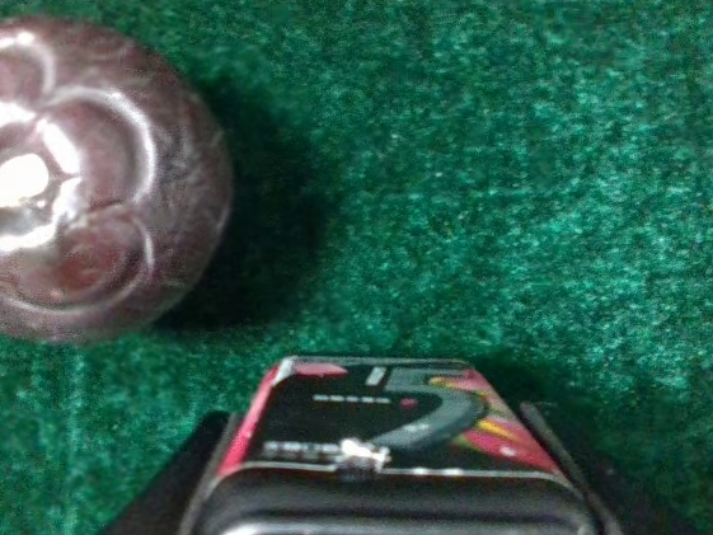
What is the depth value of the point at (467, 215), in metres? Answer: ~0.174 metres
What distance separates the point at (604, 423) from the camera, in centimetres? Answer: ~18.0 centimetres
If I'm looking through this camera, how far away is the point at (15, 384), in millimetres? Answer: ~174 millimetres
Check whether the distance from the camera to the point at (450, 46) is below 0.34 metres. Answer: yep
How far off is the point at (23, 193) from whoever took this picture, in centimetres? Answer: ~12.0 centimetres
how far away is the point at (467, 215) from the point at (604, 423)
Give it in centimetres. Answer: ~5.8 centimetres
